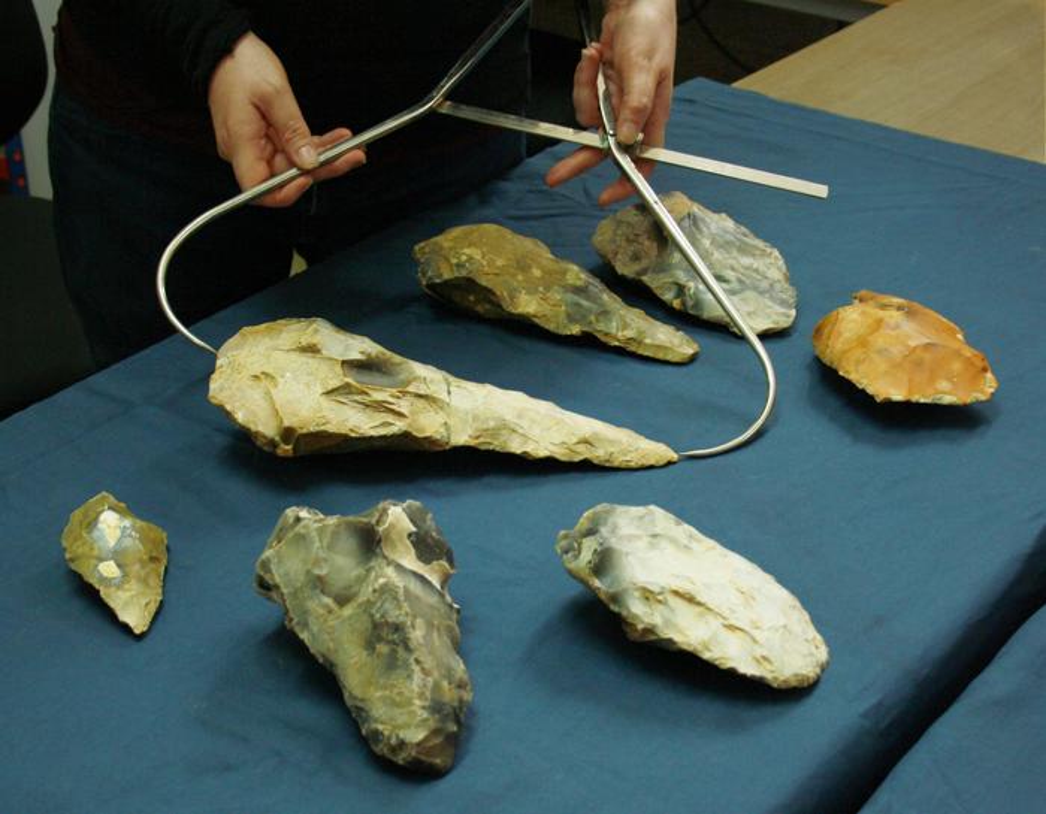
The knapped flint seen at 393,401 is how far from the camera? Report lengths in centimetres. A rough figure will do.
It's 124 centimetres away.
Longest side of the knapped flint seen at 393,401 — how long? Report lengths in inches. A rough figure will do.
It measures roughly 12 inches.
